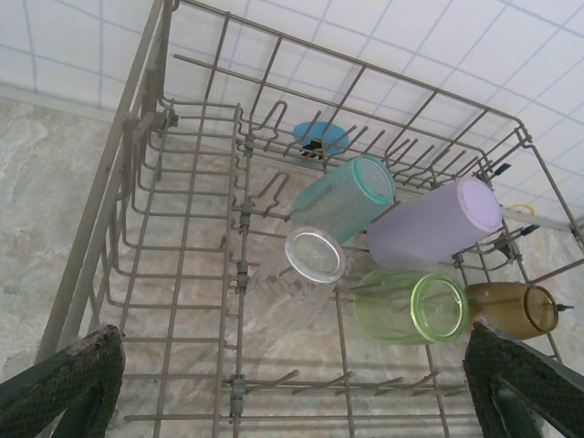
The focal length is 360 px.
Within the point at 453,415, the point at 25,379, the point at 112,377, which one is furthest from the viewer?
the point at 453,415

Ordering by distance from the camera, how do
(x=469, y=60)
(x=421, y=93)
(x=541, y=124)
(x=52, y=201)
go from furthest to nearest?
1. (x=541, y=124)
2. (x=421, y=93)
3. (x=469, y=60)
4. (x=52, y=201)

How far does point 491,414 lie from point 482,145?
57.5cm

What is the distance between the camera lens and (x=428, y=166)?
597 millimetres

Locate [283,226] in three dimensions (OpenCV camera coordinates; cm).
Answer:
(-1.0, 0.8, 46.0)

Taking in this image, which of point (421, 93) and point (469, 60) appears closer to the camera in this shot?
point (469, 60)

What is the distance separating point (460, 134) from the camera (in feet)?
1.784

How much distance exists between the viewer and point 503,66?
453mm

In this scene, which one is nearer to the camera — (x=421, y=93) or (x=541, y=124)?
(x=421, y=93)

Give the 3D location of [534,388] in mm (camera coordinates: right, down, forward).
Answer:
(48, 33, 70)

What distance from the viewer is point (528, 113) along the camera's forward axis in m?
0.518

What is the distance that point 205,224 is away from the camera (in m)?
0.422

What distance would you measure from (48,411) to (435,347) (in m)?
0.461

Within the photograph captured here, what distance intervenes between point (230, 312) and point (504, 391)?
1.053 ft

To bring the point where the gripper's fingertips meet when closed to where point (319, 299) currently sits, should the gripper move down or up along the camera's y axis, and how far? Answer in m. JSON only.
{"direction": "down", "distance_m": 0.037}

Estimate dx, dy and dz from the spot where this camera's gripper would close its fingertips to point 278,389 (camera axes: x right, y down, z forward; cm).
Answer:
(-1.3, 13.4, 25.8)

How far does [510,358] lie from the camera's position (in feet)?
0.251

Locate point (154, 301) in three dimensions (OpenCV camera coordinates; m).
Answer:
(-0.136, 0.080, 0.355)

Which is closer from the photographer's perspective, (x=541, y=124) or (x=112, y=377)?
(x=112, y=377)

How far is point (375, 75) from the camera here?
1.504 ft

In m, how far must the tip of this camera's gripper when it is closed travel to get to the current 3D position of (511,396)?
0.052

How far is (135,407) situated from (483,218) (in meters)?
0.356

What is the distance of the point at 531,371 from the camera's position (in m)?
0.070

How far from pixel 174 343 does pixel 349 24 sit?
1.276 ft

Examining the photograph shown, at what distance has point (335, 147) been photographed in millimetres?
554

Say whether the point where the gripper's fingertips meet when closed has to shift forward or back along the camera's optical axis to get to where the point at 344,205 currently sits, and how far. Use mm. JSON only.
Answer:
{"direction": "forward", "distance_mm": 254}

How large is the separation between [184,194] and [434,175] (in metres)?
0.388
